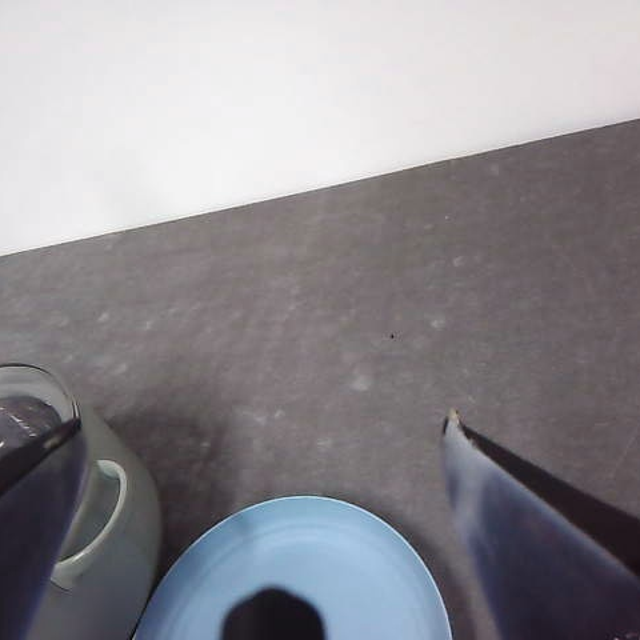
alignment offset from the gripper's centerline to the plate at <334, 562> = right 1.9 in and down 8.8 in
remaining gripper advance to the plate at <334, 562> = 7.9 in
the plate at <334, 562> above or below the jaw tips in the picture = below
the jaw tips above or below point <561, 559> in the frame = above
